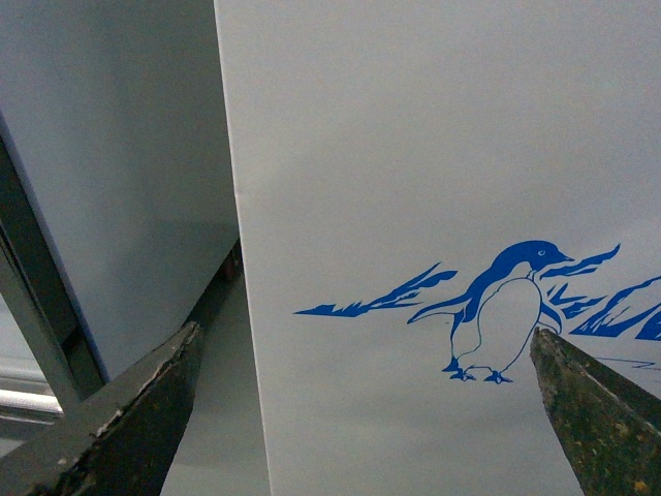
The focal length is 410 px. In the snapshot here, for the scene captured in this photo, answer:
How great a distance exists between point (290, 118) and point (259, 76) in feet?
0.085

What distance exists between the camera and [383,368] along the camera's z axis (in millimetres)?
321

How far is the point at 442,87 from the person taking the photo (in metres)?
0.206

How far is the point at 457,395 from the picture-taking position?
1.078ft

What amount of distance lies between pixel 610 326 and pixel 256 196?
0.836 feet

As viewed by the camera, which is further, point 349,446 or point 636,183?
point 349,446

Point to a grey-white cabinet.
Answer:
[115,176]

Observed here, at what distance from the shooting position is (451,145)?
0.728ft

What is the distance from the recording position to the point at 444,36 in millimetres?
194

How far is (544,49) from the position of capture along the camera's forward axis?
193 mm

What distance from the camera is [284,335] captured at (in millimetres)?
318

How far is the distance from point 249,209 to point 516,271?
0.175 m

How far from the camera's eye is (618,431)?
0.073 metres

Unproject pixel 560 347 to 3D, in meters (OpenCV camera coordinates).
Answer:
(0.051, 0.021, 0.090)

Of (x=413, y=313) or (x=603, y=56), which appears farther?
(x=413, y=313)

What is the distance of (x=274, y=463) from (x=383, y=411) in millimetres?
134

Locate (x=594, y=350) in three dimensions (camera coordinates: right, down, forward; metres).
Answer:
(0.191, 0.070, 0.296)
